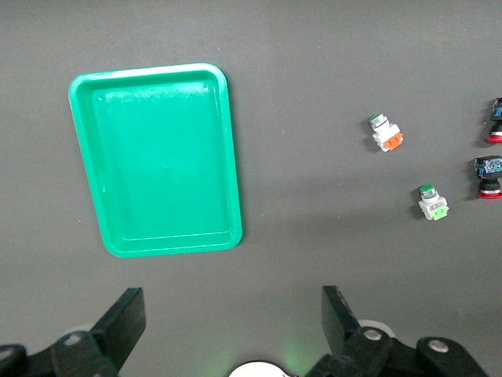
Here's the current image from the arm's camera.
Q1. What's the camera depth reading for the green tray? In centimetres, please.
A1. 54.3 centimeters

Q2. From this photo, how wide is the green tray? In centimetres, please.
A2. 26.5 centimeters

